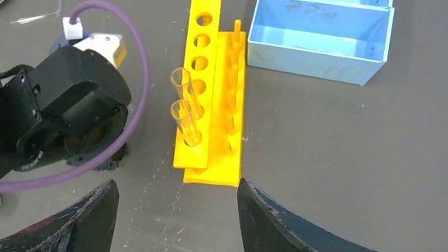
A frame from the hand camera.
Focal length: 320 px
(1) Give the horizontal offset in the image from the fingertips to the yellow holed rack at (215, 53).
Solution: 4 centimeters to the right
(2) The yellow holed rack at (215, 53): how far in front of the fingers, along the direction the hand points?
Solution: 26 centimeters
